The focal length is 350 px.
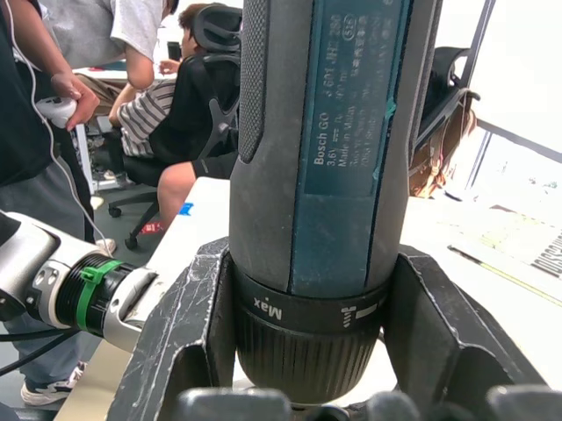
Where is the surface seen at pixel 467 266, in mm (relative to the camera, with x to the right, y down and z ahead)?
(253, 79, 469)

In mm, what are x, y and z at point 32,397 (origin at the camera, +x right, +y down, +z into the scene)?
(-688, 523, 945)

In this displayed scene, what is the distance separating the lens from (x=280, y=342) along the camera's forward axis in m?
0.073

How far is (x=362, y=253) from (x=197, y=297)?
3.2 centimetres

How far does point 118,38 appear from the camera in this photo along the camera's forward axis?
906 mm

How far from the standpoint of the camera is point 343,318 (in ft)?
0.231

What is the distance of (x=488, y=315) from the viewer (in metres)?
0.062

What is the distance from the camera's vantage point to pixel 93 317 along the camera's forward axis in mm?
231

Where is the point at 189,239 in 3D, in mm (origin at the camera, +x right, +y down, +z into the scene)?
(-128, 42, 474)

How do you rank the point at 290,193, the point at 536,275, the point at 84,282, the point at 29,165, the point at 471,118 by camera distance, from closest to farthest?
1. the point at 290,193
2. the point at 84,282
3. the point at 536,275
4. the point at 29,165
5. the point at 471,118

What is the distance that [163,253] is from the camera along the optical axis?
442 millimetres

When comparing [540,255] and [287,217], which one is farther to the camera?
[540,255]

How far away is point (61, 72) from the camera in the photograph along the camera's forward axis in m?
0.596

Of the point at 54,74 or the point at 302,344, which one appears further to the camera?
the point at 54,74

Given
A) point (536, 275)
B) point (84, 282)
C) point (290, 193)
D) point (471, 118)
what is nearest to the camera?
point (290, 193)

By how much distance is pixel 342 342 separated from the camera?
0.240ft

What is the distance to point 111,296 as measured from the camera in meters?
0.231

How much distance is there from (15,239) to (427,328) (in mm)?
283

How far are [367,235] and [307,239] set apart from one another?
0.012 m

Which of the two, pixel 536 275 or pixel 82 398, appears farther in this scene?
pixel 536 275

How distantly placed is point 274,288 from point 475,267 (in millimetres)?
485

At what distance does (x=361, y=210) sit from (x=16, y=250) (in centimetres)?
26.9
